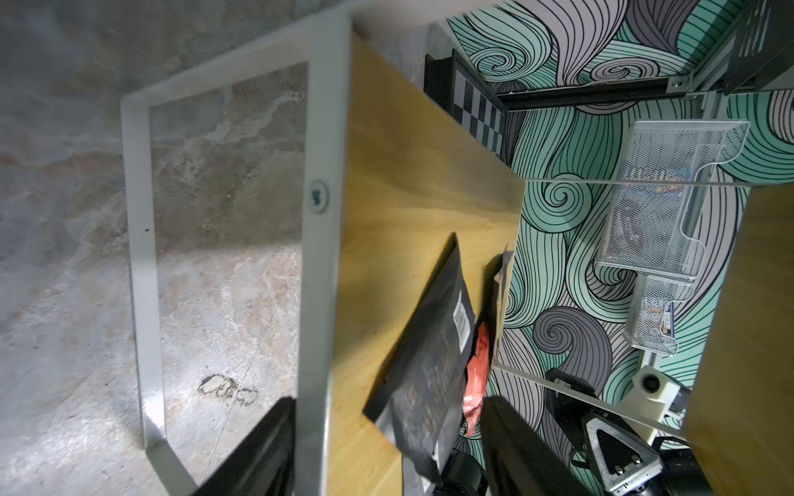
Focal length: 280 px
> remaining TCP advance to the black tea bag at 429,364? No need to be exact.
Roughly 2 cm.
> Is the black tea bag at 429,364 to the gripper's left or to its right?
Right.
